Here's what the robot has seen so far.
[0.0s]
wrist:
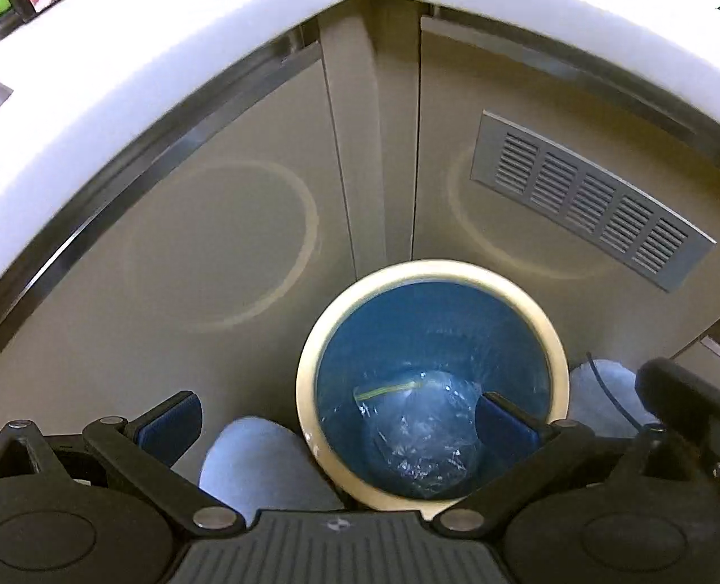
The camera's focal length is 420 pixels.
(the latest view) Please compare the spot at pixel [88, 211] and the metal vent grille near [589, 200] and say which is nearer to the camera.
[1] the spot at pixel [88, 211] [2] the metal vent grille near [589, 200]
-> 1
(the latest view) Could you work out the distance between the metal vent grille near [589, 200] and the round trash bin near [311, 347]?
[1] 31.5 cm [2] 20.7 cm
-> 1
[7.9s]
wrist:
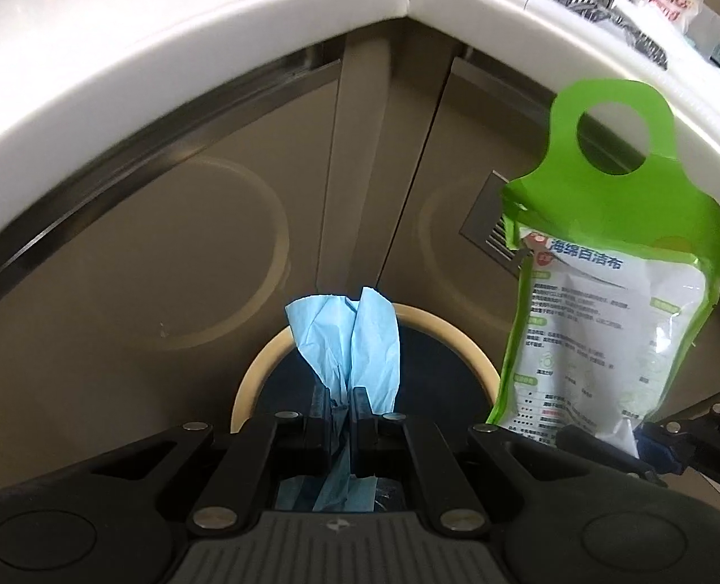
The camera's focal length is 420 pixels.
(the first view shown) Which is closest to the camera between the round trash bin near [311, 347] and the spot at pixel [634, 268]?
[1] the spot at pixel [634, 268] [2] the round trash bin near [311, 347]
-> 1
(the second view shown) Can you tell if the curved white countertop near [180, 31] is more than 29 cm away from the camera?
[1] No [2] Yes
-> 1
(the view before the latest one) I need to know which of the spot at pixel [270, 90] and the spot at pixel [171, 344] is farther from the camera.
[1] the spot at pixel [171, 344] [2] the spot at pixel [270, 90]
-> 1
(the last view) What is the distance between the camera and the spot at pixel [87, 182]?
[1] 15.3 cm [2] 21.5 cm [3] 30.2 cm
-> 1
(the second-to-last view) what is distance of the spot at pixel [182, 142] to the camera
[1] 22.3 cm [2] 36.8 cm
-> 1
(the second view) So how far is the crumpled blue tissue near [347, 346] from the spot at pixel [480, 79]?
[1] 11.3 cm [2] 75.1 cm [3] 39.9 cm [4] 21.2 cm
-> 4
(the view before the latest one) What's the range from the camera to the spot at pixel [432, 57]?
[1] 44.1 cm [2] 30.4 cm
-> 2
